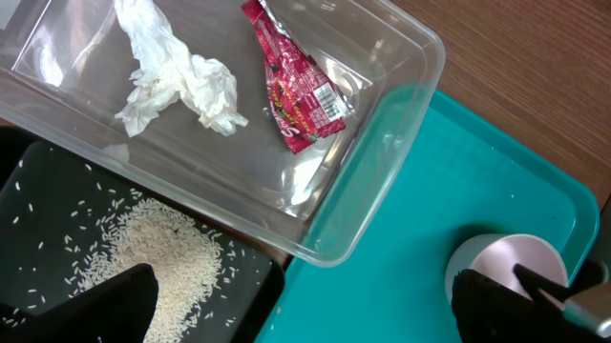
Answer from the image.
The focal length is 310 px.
camera to the bare teal serving tray at [475, 187] distance pls
Answer in a sentence.
I'd say 34.8 centimeters.
Looking at the wrist feed, should the fingers be moved up or down to point at the white tissue at [175, 76]? Answer in a sentence.
Shift up, then it points at the white tissue at [175, 76].
how do i move the hand so it points straight at the red wrapper at [308, 108], left/right and up/down
Answer in a sentence.
I'd say 0.3 centimeters right and 0.0 centimeters up.
Which way, and how far, should the hand shift sideways to be centered on the bare teal serving tray at [475, 187]? Tell me briefly.
19.2 centimeters right, approximately.
